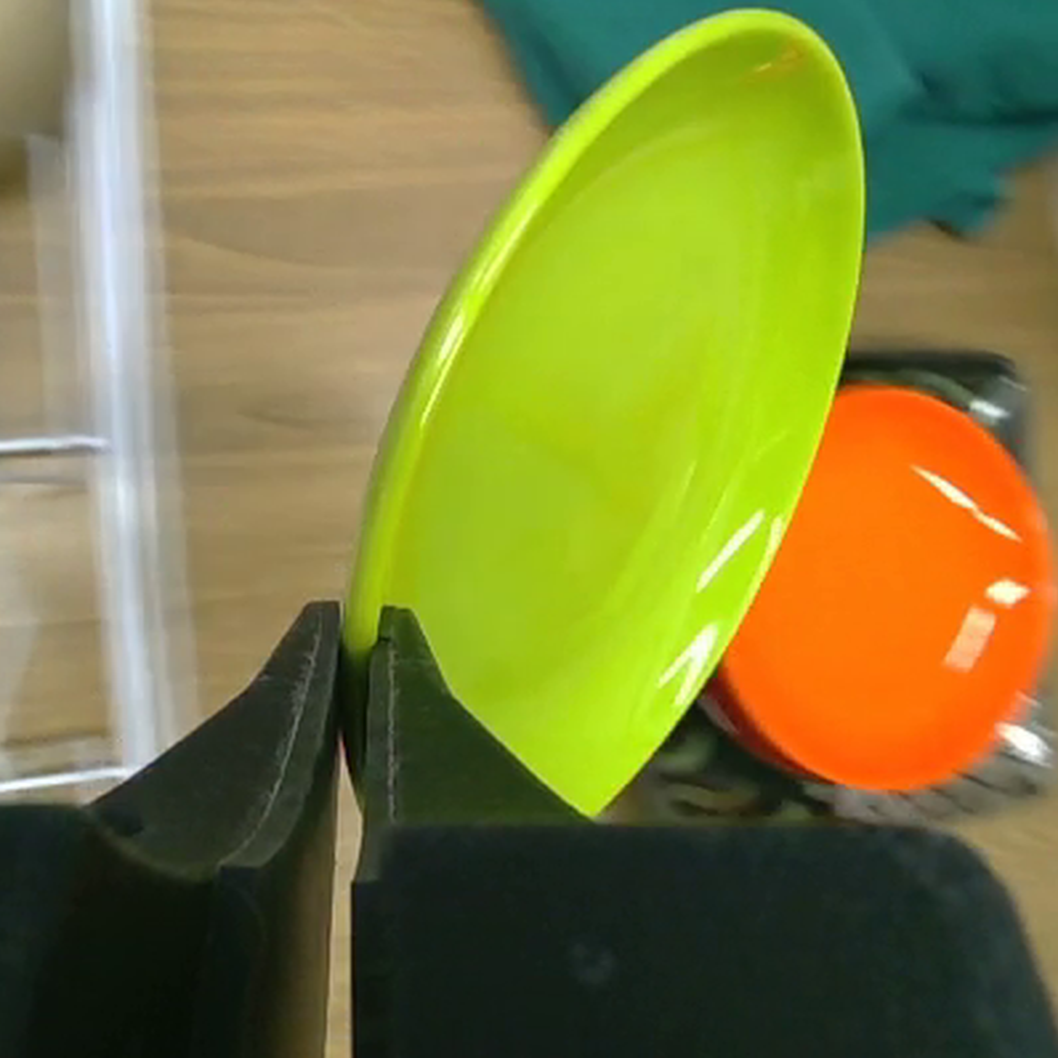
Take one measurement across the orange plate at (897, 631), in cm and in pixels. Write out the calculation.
Physical span ≈ 14.8 cm
Edges: (832, 780), (983, 431)
Apparent span = √((983 − 832)² + (780 − 431)²) = 380 px
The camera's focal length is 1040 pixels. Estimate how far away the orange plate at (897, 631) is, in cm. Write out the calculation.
Distance from the camera = focal length × physical span / apparent span = 1040 × 14.8 / 380 = 40.5 cm
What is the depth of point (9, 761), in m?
0.356
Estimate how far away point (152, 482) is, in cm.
37.3
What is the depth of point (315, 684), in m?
0.112
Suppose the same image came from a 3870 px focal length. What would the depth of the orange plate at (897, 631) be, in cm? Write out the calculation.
Distance from the camera = focal length × physical span / apparent span = 3870 × 14.8 / 380 = 150.7 cm
